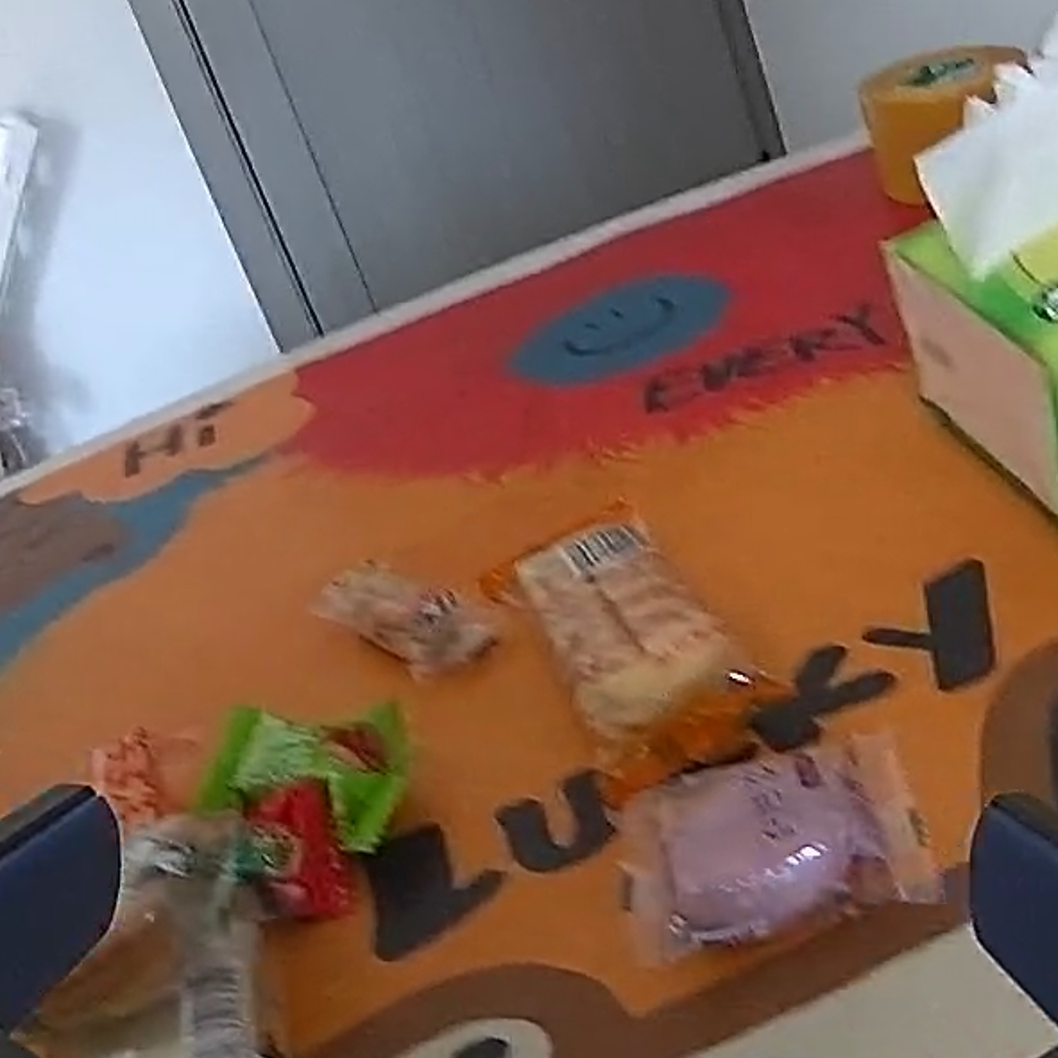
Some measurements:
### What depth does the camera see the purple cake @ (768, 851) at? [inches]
Seen from the camera, the purple cake @ (768, 851) lies at a depth of 9.9 inches.

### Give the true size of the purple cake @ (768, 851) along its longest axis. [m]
Taking its longest dimension, the purple cake @ (768, 851) measures about 0.060 metres.

